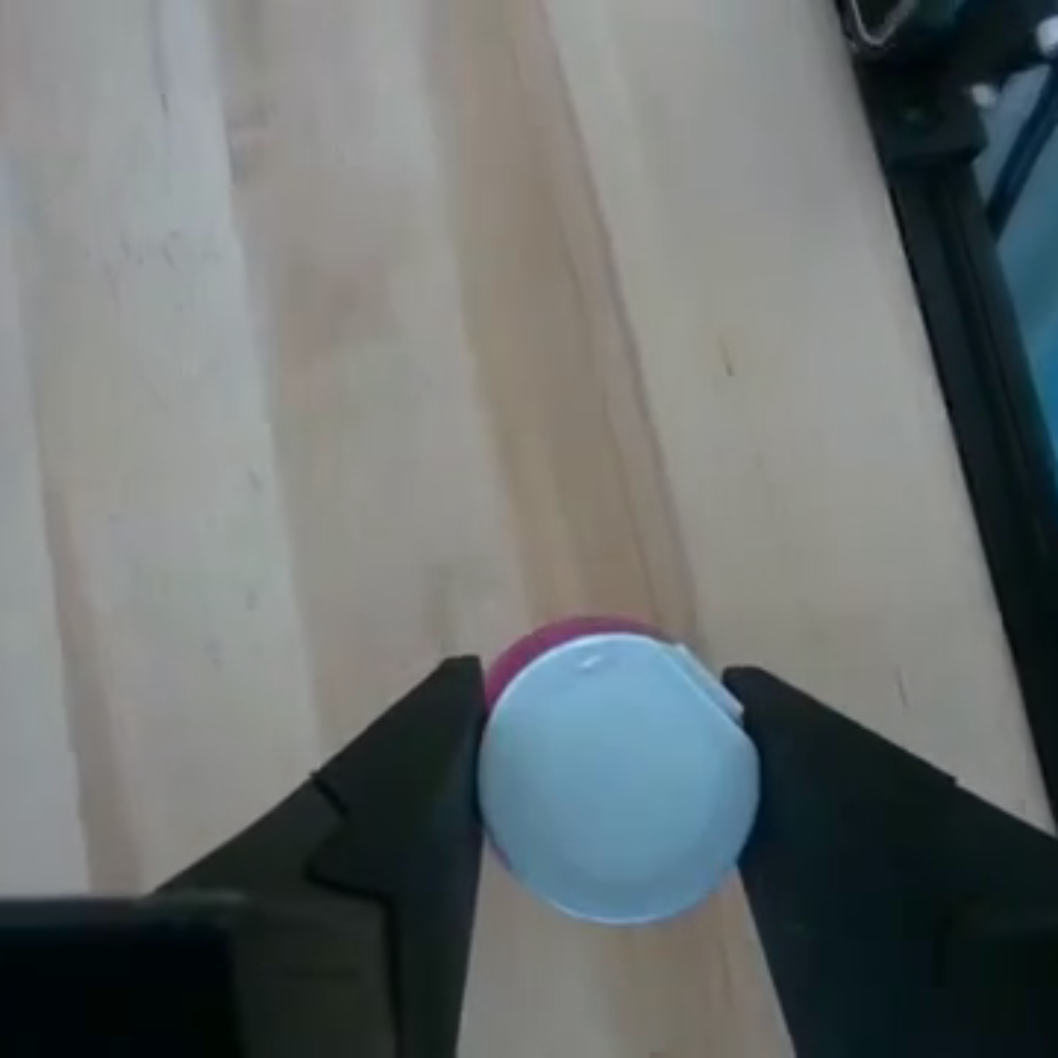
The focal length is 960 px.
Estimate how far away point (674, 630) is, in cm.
19.2
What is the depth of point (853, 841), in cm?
7.2
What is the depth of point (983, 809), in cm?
7.1
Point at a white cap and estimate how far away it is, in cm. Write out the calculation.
Pixel: (615, 765)
Edges: (618, 633), (618, 921)
Size in the image = 921 - 633 = 288 px
Real size ≈ 2.7 cm
Depth = focal length × real size / size in the image = 960 × 2.7 / 288 = 9.0 cm
